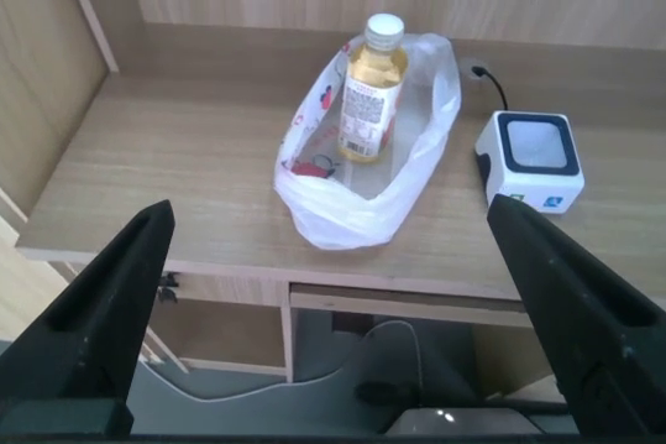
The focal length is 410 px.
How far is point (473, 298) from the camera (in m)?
0.521
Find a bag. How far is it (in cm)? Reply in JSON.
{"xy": [347, 215], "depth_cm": 40.8}
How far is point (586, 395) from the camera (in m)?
0.087
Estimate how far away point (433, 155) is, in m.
0.472
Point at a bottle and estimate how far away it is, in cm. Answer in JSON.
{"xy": [378, 61], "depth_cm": 42.0}
